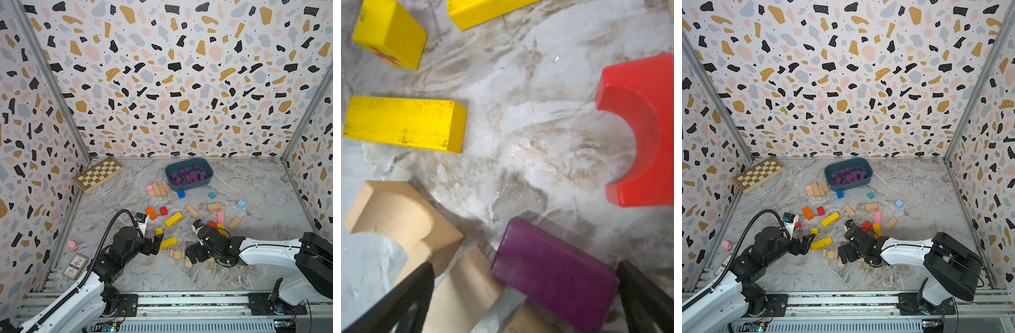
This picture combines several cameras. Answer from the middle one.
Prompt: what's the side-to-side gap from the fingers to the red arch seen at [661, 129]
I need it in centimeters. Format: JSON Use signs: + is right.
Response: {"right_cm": 5.3}

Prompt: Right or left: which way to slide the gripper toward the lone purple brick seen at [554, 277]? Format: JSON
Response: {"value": "right"}

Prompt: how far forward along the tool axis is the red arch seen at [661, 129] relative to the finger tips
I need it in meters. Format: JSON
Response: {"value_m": 0.010}

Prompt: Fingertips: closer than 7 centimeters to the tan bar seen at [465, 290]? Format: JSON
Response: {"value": true}

